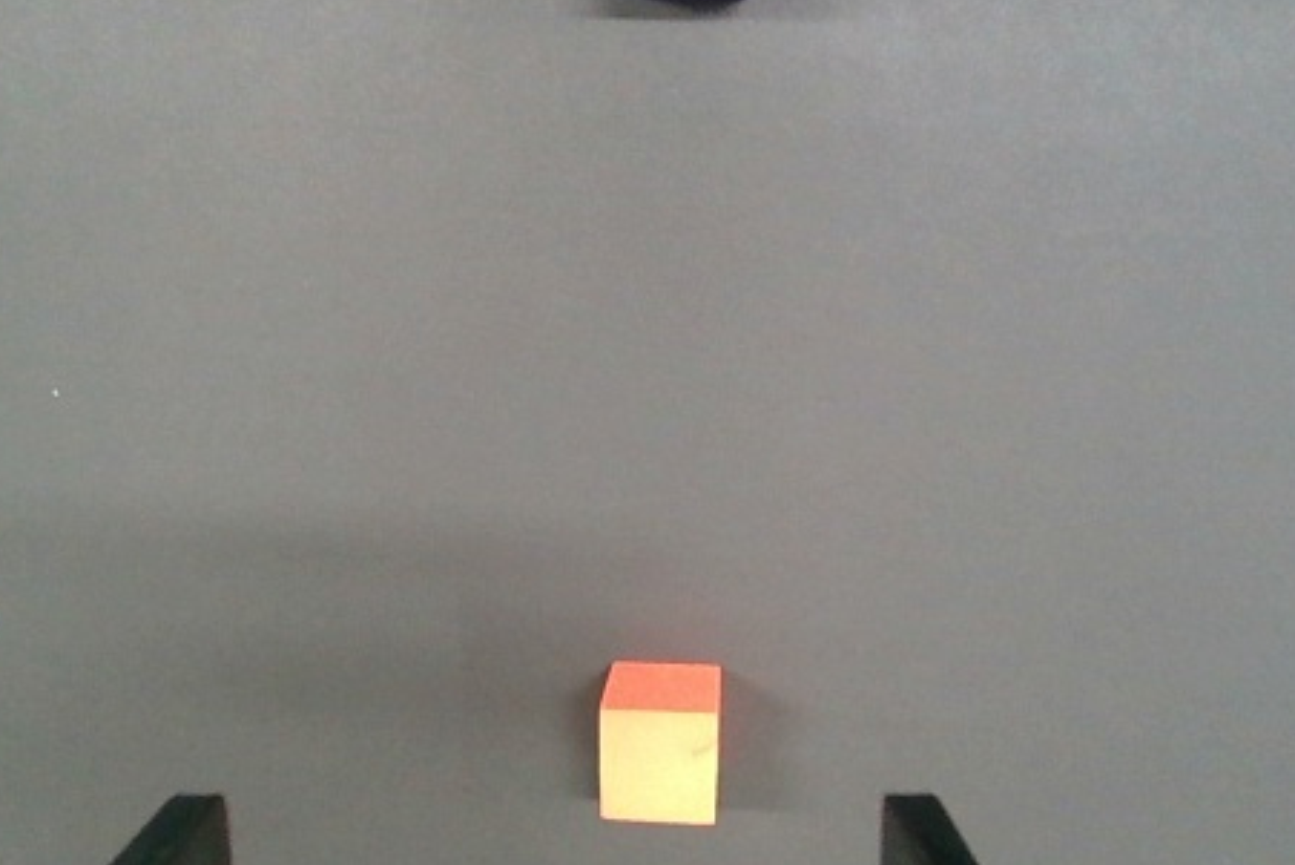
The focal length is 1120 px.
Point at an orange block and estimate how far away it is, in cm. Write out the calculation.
Position in the image: (661, 708)
Endpoints: (656, 819), (662, 664)
Apparent span = √((662 − 656)² + (819 − 664)²) = 155 px
Actual span ≈ 8.1 cm
Depth = focal length × actual span ÷ apparent span = 1120 × 8.1 ÷ 155 = 58.5 cm
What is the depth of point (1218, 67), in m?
0.53
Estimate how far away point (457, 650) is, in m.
0.64
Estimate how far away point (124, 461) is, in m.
0.64
